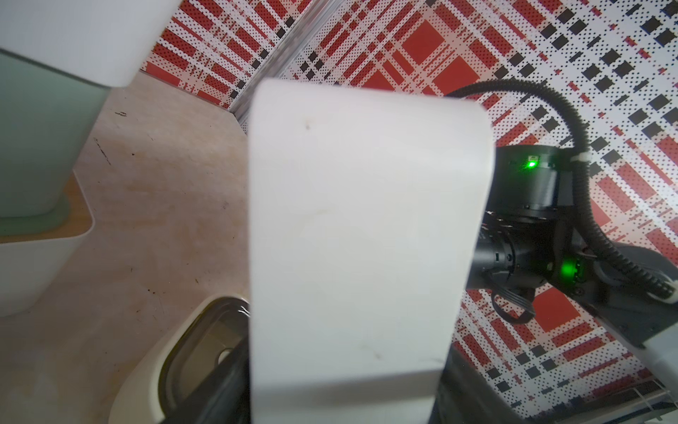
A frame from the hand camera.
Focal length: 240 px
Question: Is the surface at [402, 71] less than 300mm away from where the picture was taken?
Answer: no

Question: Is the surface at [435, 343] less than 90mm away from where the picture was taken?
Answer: yes

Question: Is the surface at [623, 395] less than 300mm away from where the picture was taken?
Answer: no

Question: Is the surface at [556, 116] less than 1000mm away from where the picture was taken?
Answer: yes

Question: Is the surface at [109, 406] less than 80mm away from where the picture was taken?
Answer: no

